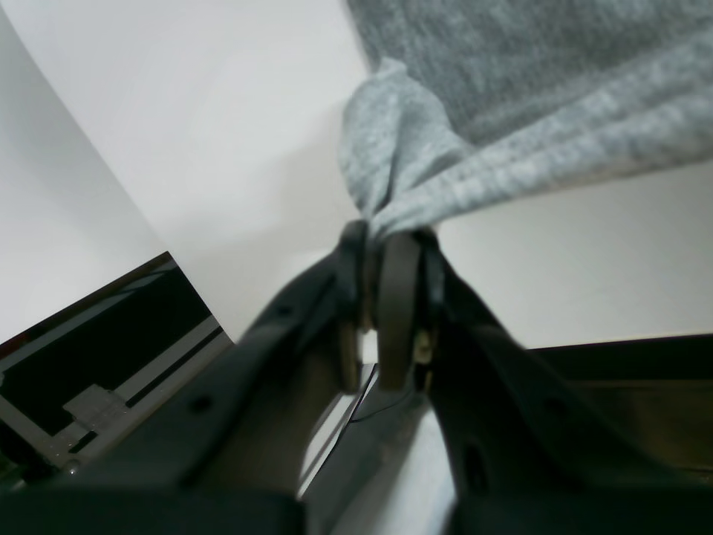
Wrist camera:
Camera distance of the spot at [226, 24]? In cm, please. 22.0 centimeters
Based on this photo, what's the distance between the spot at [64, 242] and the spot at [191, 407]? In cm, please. 53.1 centimeters
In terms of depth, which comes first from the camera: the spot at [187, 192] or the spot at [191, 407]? the spot at [191, 407]
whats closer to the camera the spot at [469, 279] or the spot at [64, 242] the spot at [469, 279]
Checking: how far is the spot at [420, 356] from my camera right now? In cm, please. 9.3 centimeters
